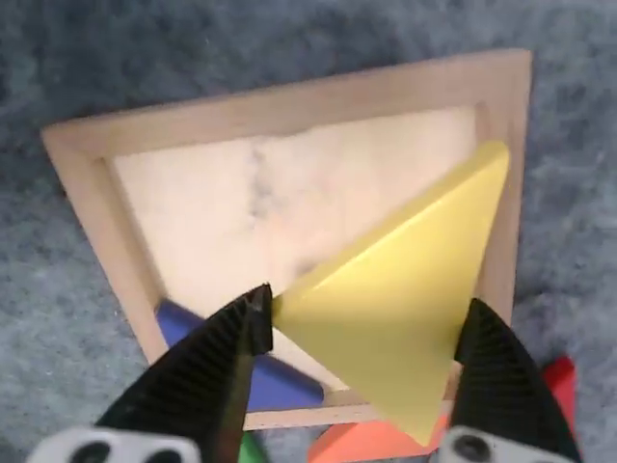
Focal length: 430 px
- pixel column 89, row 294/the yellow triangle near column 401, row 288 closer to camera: yellow triangle near column 401, row 288
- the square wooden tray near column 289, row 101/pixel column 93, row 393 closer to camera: square wooden tray near column 289, row 101
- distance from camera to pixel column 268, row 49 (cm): 11.7
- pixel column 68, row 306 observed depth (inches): 6.1
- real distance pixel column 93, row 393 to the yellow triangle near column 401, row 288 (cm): 13.5
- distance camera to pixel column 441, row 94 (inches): 4.6
